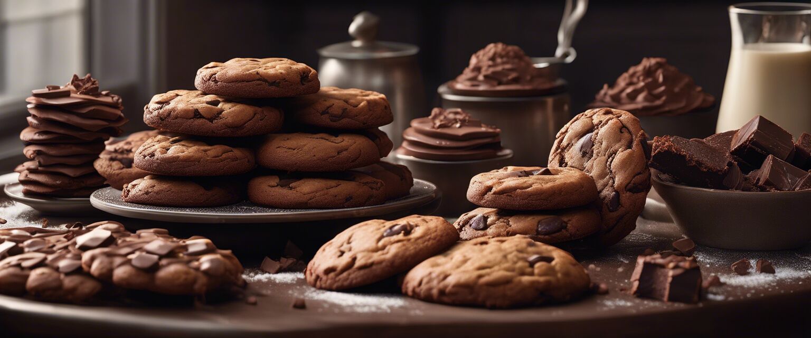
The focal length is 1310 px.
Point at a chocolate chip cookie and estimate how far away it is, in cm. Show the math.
Position in the image: (498, 275)
Edge pixels: (404, 278), (584, 271)
Span in the image = √((584 − 404)² + (278 − 271)²) = 180 px
Real span ≈ 7.8 cm
Distance from the camera = focal length × real span / span in the image = 1310 × 7.8 / 180 = 56.8 cm
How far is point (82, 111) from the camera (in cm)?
70.0
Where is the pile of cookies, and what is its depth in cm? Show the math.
Position in the image: (263, 138)
Edge pixels: (112, 150), (392, 145)
Span in the image = √((392 − 112)² + (150 − 145)²) = 280 px
Real span ≈ 13.9 cm
Distance from the camera = focal length × real span / span in the image = 1310 × 13.9 / 280 = 65.0 cm
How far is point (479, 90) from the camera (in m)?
0.812
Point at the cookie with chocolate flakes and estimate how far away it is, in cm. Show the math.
Position in the image: (377, 251)
Edge pixels: (304, 275), (452, 226)
Span in the image = √((452 − 304)² + (275 − 226)²) = 156 px
Real span ≈ 6.9 cm
Distance from the camera = focal length × real span / span in the image = 1310 × 6.9 / 156 = 57.9 cm
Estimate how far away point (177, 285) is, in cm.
54.6
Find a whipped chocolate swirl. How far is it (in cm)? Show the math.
Position in the image: (653, 90)
Edge pixels: (597, 93), (714, 98)
Span in the image = √((714 − 597)² + (98 − 93)²) = 117 px
Real span ≈ 7.8 cm
Distance from the camera = focal length × real span / span in the image = 1310 × 7.8 / 117 = 87.3 cm
